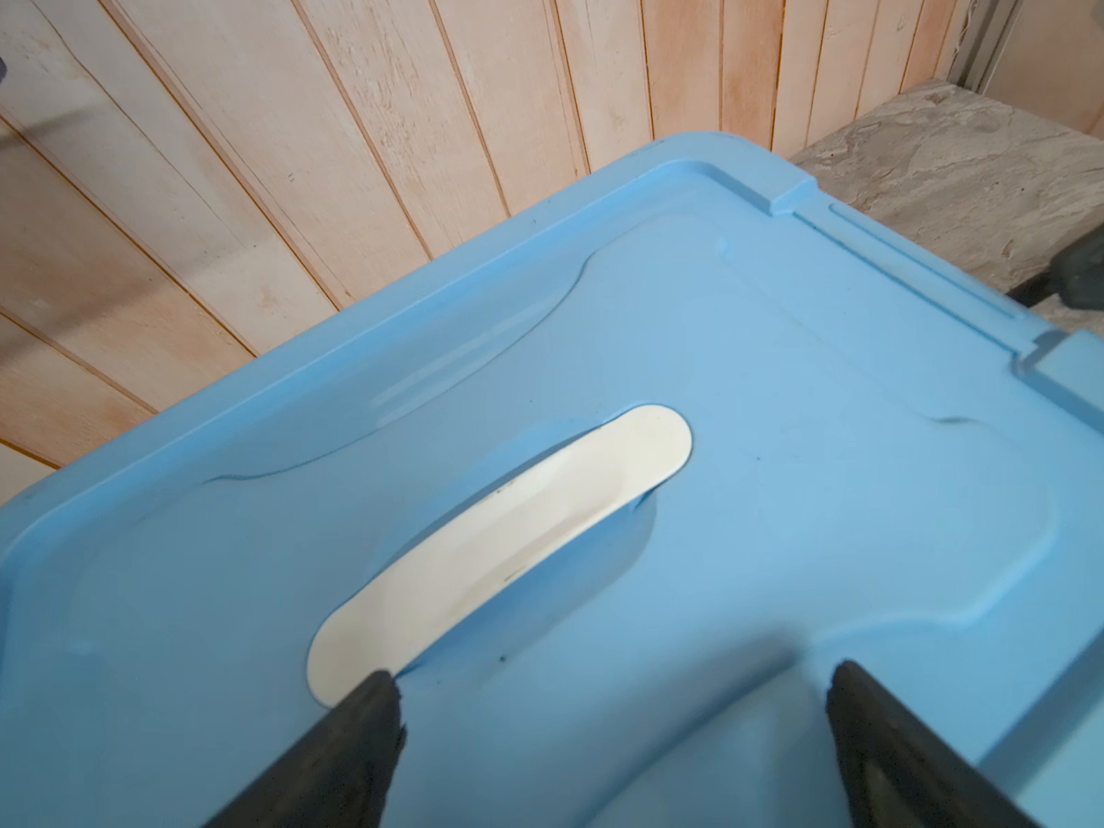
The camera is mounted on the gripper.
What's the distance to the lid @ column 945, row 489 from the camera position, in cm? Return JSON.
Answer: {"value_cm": 11.7}
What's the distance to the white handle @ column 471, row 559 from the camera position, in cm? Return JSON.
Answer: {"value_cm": 12.1}
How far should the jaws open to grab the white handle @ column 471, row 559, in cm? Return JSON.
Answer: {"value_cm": 2.4}
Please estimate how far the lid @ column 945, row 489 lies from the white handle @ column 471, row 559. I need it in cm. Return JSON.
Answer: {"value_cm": 12.2}
